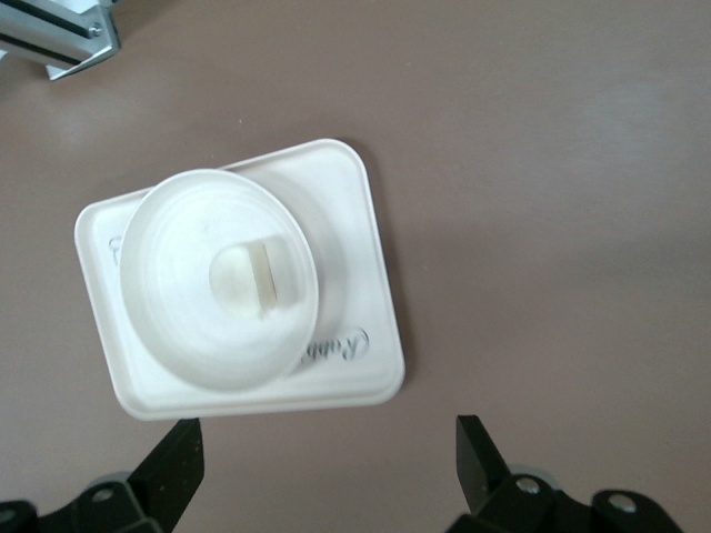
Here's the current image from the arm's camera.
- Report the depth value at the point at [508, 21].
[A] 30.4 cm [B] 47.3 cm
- A
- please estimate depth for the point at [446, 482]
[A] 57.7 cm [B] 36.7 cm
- B
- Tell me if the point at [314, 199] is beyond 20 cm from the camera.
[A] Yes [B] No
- A
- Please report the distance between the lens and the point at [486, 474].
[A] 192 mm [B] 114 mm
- B
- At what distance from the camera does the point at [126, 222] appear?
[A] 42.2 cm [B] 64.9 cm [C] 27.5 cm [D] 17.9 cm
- A
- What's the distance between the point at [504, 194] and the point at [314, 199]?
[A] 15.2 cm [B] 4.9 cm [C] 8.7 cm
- A
